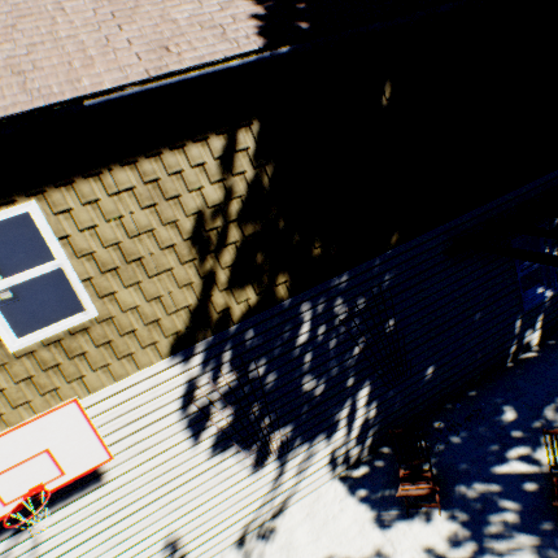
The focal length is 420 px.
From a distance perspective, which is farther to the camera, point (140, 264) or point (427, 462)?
point (427, 462)

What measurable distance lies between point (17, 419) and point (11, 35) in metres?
5.02

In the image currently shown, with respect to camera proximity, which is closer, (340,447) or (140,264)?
(140,264)

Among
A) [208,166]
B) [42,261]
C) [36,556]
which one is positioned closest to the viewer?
[208,166]

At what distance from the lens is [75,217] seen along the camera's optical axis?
5480 millimetres

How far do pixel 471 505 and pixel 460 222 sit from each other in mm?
4596

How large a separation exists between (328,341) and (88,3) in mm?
6285

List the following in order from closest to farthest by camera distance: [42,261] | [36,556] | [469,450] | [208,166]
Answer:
[208,166], [36,556], [469,450], [42,261]

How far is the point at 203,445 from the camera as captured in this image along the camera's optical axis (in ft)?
21.9

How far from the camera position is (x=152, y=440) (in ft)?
21.1

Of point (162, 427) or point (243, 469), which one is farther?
point (243, 469)

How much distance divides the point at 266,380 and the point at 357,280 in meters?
2.18

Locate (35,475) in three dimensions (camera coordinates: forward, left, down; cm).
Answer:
(578, 301, 247)

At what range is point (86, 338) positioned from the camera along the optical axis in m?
5.84

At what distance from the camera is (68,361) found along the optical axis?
230 inches

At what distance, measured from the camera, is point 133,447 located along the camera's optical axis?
250 inches

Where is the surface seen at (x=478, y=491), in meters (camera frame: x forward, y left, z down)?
(6.21, -3.09, 3.27)

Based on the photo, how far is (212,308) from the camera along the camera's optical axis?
20.5ft

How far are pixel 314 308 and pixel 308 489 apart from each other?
3315mm

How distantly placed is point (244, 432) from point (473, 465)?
378 cm

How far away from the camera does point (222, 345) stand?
21.0 feet

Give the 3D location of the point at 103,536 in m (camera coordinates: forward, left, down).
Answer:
(6.52, 2.47, 3.70)

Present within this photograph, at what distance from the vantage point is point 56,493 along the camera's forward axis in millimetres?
6186
